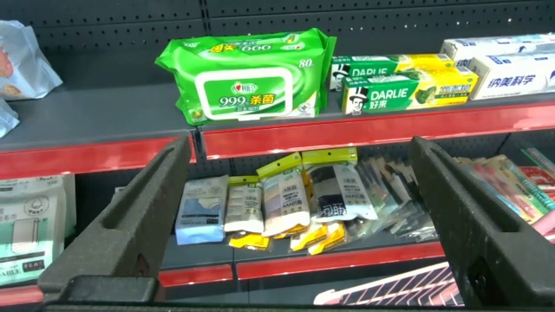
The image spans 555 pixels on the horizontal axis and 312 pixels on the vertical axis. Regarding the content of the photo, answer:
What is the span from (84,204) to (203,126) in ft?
2.10

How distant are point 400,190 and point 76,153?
3.140ft

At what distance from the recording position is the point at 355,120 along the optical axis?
0.43m

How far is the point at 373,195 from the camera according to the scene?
956 millimetres

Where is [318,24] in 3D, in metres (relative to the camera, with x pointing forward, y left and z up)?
(0.615, -0.091, 0.287)

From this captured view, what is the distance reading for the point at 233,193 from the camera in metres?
0.82

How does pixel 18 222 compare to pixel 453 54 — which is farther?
pixel 18 222

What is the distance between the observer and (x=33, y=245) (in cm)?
67.2

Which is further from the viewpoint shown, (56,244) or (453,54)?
(56,244)

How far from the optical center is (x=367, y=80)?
41.2 centimetres

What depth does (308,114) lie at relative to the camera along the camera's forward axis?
411 millimetres

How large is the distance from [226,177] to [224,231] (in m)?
0.17

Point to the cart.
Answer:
(390,290)

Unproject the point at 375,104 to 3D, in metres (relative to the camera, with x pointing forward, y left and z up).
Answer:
(0.423, -0.147, 0.078)

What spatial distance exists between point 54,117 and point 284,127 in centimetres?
36.0

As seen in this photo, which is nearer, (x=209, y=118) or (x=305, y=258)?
(x=209, y=118)

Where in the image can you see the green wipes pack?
[247,74]

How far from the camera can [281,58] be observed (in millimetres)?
342

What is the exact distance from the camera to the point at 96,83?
0.50 meters
